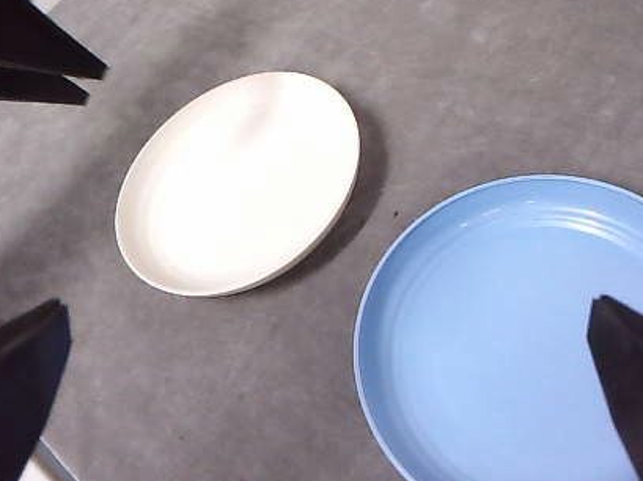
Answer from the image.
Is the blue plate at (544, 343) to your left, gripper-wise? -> no
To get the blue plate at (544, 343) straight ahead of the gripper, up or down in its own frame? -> The gripper should go down.
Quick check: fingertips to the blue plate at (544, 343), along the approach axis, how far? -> Close to 0.218 metres.
